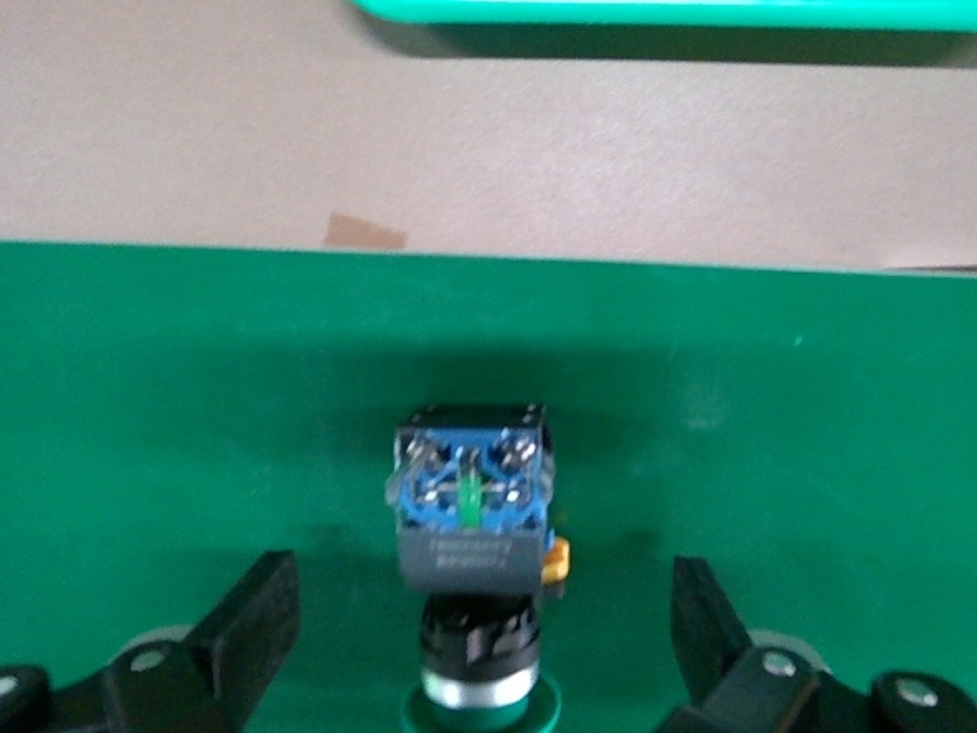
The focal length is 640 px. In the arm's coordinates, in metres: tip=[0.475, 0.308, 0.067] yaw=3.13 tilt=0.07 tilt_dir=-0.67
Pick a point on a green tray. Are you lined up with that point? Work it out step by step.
Green tray: at (837, 436)
Spot straight below the gripper: (490, 572)
Gap right in the image ~ 0.090 m
Gap up in the image ~ 0.034 m
Image right, in the arm's axes = (cos(yaw), sin(yaw)) = (cos(3.13), sin(3.13)) = (-1.000, 0.012)
Image up, in the arm's axes = (-sin(yaw), cos(yaw)) = (-0.012, -1.000)
Move = gap right * image right + gap up * image up = 0.090 * (-1.000, 0.012) + 0.034 * (-0.012, -1.000) = (-0.090, -0.033) m
Target = tip + move = (0.475, 0.308) + (-0.090, -0.033) = (0.385, 0.275) m
Length of the move = sqrt((-0.090)**2 + (-0.033)**2) = 0.096 m
Lined up (within 0.02 m)? 0.096 >= 0.02, so no
